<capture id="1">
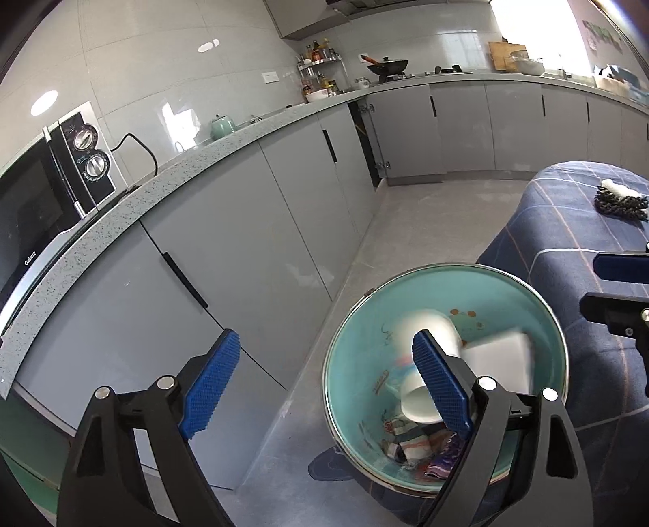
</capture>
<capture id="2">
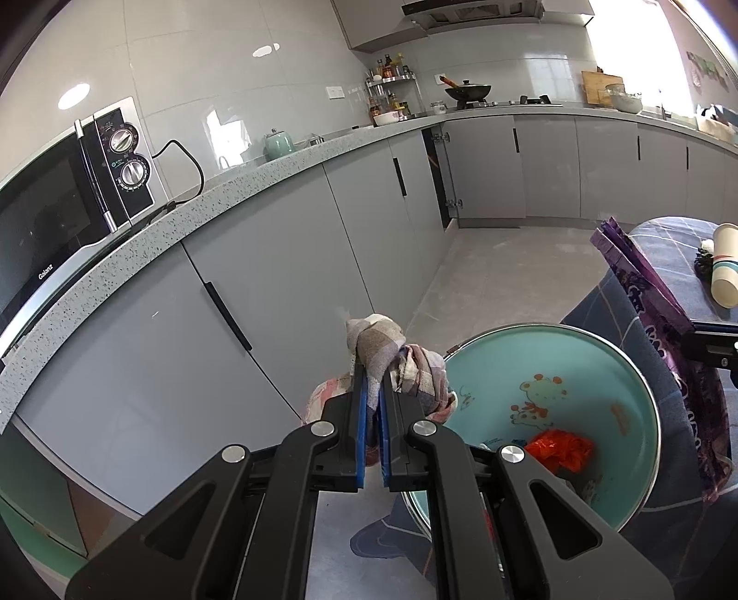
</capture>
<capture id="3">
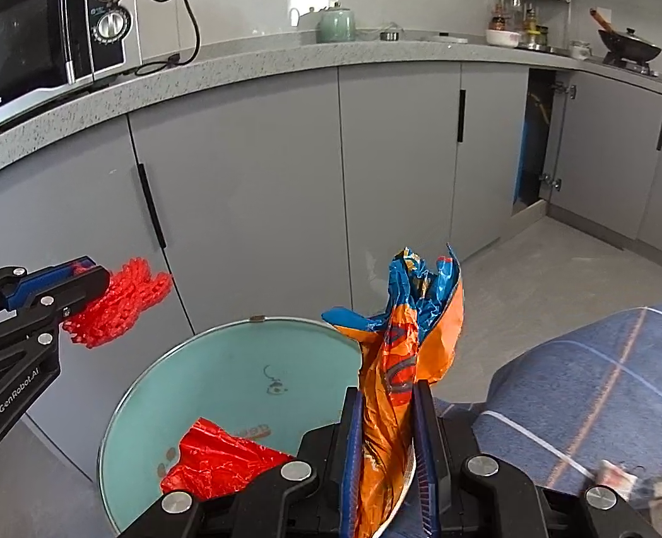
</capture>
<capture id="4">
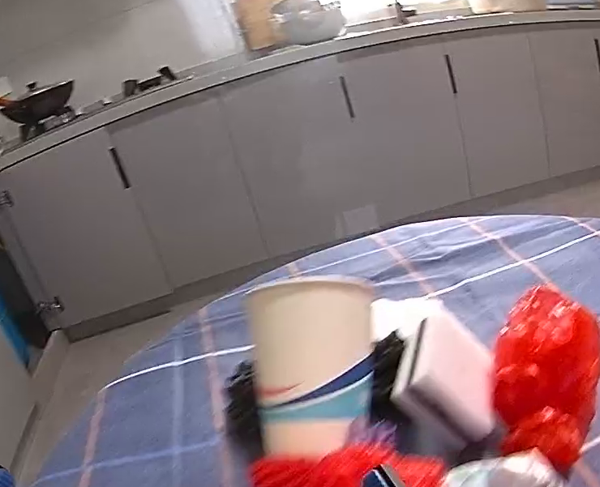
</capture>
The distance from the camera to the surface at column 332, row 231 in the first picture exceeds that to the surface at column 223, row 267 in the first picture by 46.0 centimeters.
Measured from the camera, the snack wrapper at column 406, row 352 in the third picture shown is 11.1 centimeters away.
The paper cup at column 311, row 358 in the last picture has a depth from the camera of 23.5 centimeters.
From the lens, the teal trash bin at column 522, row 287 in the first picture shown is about 18.3 centimeters away.
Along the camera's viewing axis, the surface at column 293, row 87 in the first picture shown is 160.3 centimeters out.
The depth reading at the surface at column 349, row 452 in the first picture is 14.0 centimeters.
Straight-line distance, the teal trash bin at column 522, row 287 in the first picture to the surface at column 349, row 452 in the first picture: 20.8 centimeters.
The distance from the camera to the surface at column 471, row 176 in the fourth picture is 192.7 centimeters.
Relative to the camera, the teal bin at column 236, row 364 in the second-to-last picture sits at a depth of 32.9 centimeters.
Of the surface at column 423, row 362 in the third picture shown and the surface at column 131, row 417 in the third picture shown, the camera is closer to the surface at column 423, row 362 in the third picture shown.
